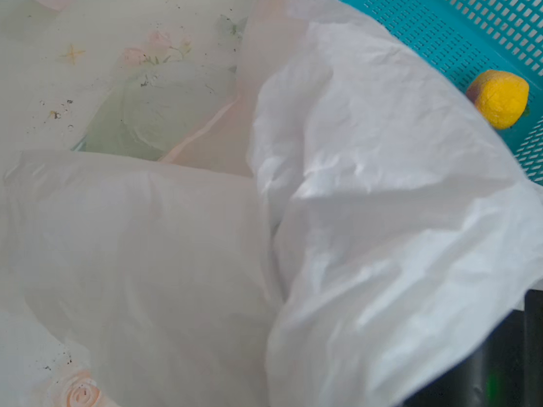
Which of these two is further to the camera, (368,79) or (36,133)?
(36,133)

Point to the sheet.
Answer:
(356, 196)

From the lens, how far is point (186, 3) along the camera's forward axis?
1.419ft

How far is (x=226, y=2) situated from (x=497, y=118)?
14.60 inches

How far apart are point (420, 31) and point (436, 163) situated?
0.43 metres

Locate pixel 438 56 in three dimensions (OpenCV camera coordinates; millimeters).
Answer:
(226, -187, 406)

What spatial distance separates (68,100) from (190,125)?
0.14 meters

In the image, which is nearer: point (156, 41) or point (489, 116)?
point (489, 116)

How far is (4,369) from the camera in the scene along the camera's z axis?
32.7cm

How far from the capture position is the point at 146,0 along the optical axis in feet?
1.42

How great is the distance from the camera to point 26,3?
0.43 meters

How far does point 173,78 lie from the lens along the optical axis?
0.40m

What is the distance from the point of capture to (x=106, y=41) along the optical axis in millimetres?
416

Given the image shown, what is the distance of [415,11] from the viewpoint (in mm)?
425

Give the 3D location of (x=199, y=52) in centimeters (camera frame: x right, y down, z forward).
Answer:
(-8.9, -18.0, 41.2)

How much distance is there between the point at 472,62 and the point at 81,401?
21.99 inches

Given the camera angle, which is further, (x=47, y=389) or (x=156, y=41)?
(x=156, y=41)

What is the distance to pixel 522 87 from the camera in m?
0.33
